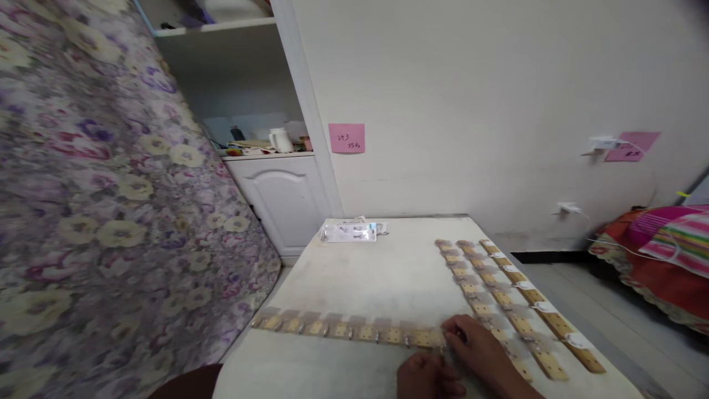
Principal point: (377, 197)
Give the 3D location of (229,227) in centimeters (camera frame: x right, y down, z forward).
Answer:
(-68.2, 18.3, 82.7)

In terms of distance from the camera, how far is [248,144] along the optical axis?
78.7 cm

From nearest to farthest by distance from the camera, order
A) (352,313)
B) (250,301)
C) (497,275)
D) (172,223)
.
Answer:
(352,313)
(497,275)
(172,223)
(250,301)

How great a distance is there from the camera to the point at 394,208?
0.881 meters

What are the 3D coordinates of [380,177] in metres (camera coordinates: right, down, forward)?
(0.009, -0.115, 0.788)

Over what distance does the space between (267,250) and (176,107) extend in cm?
88.3

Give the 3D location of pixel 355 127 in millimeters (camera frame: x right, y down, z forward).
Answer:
(-87, -353, 683)

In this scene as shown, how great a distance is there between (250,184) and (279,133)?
0.337m

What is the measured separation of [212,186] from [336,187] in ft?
1.630

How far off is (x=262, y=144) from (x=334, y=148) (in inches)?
14.11

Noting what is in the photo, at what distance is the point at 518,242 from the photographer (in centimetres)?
102.6

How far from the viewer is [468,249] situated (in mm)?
608

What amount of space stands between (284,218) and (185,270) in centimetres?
42.1

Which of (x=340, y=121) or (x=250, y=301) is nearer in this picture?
(x=340, y=121)

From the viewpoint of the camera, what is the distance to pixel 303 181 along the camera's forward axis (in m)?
0.814

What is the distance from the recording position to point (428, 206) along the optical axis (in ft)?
2.851

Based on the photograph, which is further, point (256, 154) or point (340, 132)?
point (256, 154)

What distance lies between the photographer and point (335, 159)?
0.748 metres

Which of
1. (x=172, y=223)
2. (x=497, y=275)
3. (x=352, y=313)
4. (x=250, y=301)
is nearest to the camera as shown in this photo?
(x=352, y=313)

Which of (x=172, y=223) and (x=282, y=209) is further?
(x=282, y=209)

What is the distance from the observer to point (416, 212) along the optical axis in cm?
88.9

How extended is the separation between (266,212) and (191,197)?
11.98 inches

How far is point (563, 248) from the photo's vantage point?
41.50 inches
